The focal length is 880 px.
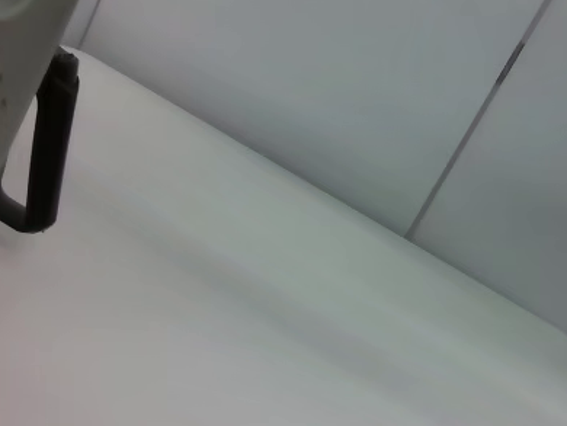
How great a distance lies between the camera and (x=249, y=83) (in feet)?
2.96

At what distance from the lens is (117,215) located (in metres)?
0.57

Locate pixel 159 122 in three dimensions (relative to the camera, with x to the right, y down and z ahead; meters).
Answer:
(-0.112, -0.082, 0.816)

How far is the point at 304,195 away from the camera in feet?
2.74

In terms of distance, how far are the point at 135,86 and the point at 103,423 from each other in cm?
56.9

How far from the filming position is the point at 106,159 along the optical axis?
663 mm

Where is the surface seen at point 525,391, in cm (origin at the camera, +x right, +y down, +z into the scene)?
(18.0, 13.3, 64.8)

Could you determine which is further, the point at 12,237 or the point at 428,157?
the point at 428,157

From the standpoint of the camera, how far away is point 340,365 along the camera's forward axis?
0.53 metres

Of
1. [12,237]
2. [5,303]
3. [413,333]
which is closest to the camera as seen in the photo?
[5,303]

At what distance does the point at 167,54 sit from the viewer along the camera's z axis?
918 millimetres

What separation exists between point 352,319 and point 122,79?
1.335 feet

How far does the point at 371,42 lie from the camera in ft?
2.82

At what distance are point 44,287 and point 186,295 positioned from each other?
9.2 cm

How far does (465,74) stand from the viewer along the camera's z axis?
841 millimetres

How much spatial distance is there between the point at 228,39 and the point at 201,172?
0.678 feet

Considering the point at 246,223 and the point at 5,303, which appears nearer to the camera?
the point at 5,303

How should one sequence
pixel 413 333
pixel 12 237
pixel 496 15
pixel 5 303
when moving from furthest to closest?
pixel 496 15 > pixel 413 333 > pixel 12 237 > pixel 5 303

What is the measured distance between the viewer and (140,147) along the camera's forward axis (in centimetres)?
72.7

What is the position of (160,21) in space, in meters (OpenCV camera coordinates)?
(-0.123, -0.194, 0.912)

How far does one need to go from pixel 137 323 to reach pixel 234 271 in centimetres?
13.5

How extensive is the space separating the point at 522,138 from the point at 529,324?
0.18 m

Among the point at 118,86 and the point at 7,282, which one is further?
the point at 118,86
